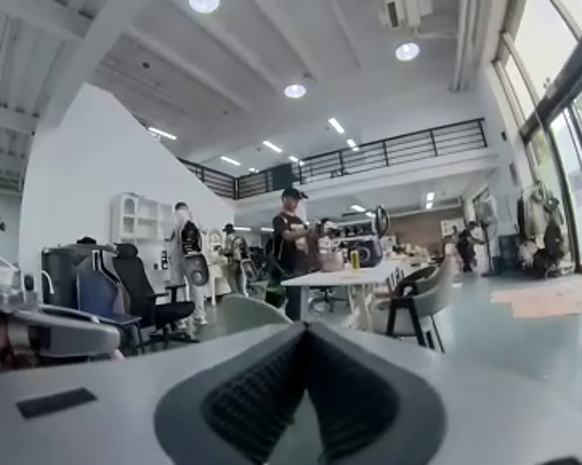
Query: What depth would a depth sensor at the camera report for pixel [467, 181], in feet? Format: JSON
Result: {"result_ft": 15.4}
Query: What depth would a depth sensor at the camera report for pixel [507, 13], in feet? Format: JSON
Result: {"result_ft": 6.6}
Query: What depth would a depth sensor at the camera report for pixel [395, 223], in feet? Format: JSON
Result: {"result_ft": 18.4}
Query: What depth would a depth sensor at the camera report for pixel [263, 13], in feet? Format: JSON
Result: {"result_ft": 10.1}
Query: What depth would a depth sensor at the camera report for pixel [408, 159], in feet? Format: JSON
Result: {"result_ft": 15.6}
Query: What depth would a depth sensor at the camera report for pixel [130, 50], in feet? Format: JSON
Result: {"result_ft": 11.9}
